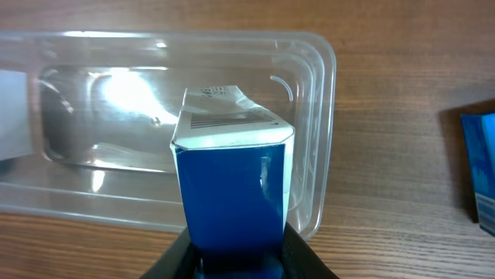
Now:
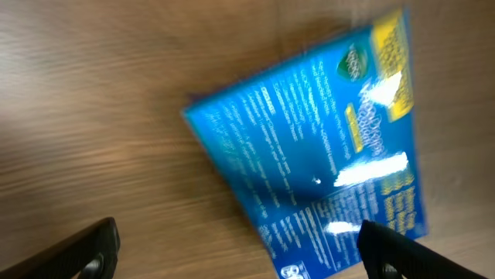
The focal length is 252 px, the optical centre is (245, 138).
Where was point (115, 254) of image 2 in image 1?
on the gripper
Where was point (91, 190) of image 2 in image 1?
[401, 119]
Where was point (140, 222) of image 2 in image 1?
[416, 146]
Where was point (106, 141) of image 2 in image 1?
[420, 94]
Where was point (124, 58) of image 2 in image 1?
[448, 56]
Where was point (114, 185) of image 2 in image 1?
[413, 119]
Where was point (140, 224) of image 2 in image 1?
[415, 147]
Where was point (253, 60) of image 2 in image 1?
out of view
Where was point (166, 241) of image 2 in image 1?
[424, 163]
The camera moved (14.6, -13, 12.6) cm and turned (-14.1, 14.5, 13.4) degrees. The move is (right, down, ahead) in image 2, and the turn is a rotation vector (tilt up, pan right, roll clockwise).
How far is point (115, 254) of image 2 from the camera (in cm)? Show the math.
Same point in image 1: it moves with the camera, so can't triangulate
Estimated depth ≈ 9.3 cm
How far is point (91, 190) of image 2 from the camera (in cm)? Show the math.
Same point in image 1: (401, 119)
Lens distortion: small
Corrected for the turn = (401, 119) rotated by (14.1, -14.5, -13.4) degrees = (315, 33)
Parallax in x = 315 - 91 = 224 px
Pixels from centre = 315 - 245 = 70 px
Depth = (focal length × move right - pixels from centre × move ahead) / parallax = (252 × 14.6 - 70 × 12.6) / 224 = (3679.2 - 882) / 224 = 2797.2 / 224 = 12.5 cm
